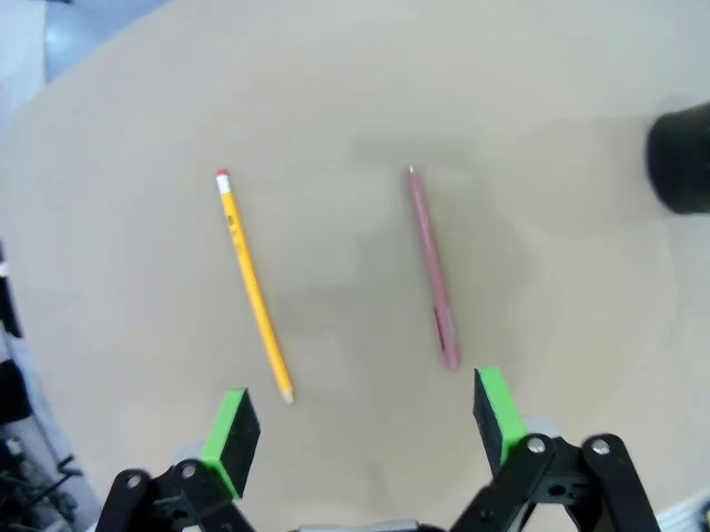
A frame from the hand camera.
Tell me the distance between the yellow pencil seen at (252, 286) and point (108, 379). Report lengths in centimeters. About 19.2 cm apart.
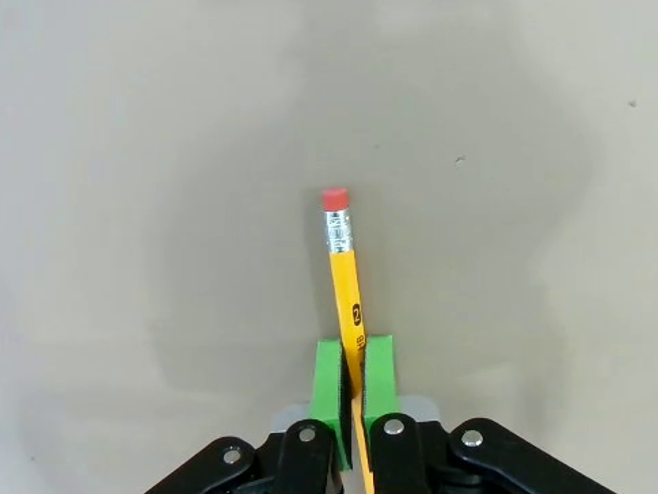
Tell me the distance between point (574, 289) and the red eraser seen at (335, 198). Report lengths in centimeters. About 8.5 cm apart.
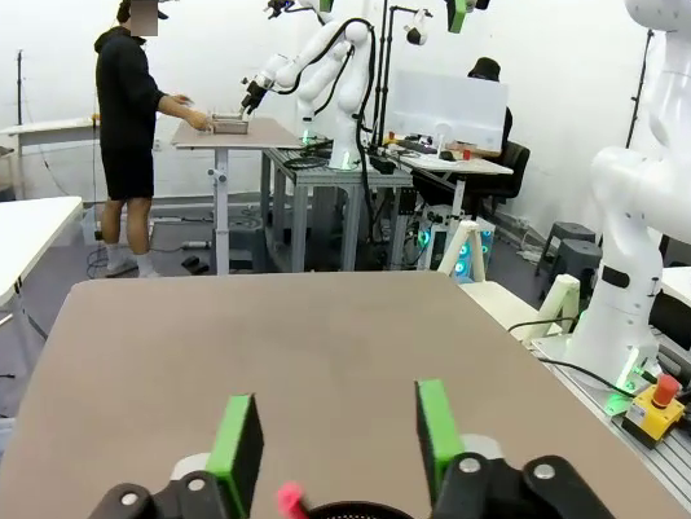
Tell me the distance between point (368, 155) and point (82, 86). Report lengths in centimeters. About 243.9 cm apart.
